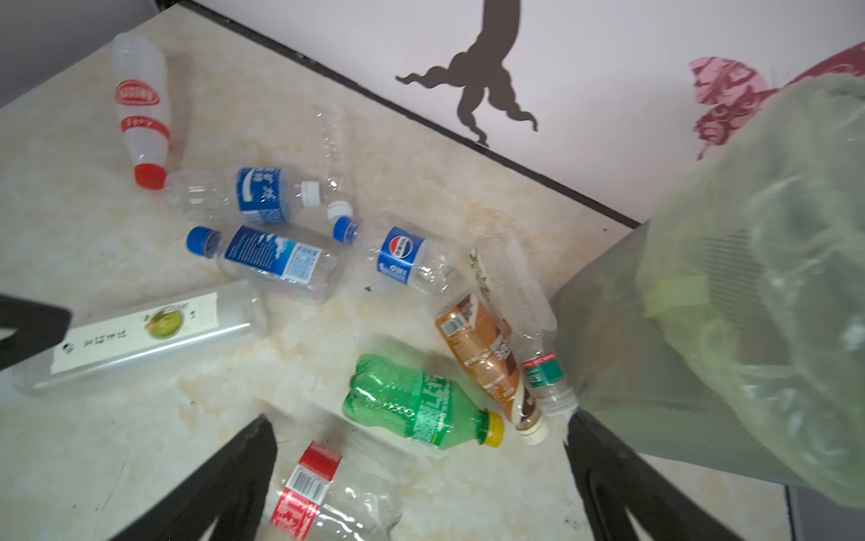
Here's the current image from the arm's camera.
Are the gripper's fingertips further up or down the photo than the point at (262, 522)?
up
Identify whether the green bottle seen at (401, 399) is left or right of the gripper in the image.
left
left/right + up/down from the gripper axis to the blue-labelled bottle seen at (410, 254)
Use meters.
0.008 m to the left and 0.068 m down
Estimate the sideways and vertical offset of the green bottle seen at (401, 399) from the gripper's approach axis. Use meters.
0.015 m to the left and 0.155 m down
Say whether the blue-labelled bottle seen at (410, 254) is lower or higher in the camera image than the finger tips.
higher
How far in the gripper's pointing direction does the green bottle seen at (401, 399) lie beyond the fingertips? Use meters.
0.139 m
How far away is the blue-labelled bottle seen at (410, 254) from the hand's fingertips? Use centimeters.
26.3 cm
